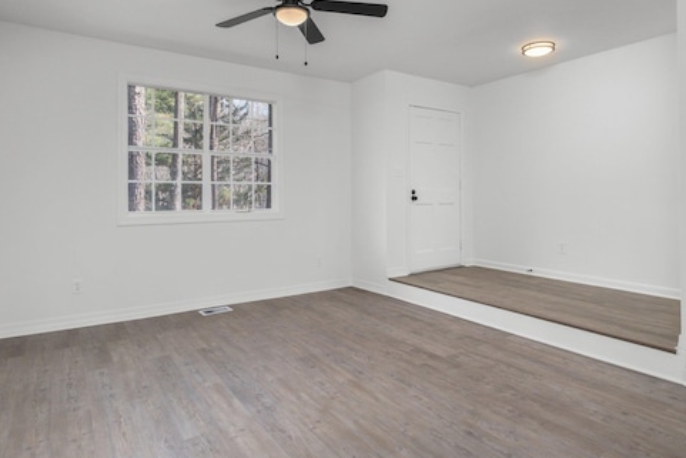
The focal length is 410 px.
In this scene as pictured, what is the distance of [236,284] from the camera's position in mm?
4849

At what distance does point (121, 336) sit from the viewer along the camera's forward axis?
3.80 metres

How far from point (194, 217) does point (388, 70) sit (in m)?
2.83

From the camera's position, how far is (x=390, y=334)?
367 centimetres

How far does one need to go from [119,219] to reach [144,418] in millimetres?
2403

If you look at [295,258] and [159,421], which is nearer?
[159,421]

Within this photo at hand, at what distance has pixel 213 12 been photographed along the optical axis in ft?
11.2

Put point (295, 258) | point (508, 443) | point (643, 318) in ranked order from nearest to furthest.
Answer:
point (508, 443), point (643, 318), point (295, 258)

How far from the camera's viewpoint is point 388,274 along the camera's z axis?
5.06 m

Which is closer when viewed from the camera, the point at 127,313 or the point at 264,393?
the point at 264,393

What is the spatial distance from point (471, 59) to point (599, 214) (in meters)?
2.25

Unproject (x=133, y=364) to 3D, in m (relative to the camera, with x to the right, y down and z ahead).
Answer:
(-1.52, 0.98, 3.16)

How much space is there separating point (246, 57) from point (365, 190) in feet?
6.90

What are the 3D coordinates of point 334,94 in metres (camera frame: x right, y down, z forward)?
(-0.10, -1.79, 5.44)

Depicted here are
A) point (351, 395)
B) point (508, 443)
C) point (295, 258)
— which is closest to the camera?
point (508, 443)

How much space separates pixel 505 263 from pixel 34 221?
206 inches

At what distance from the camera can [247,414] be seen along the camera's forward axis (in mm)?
2409

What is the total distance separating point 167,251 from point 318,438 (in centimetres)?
300

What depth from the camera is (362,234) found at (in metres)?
5.43

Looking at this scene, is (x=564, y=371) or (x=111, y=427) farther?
(x=564, y=371)

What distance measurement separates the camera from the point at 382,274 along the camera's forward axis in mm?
5102

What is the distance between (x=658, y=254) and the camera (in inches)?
155

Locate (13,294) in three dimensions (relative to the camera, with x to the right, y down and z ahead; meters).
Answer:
(-2.85, 0.56, 3.81)
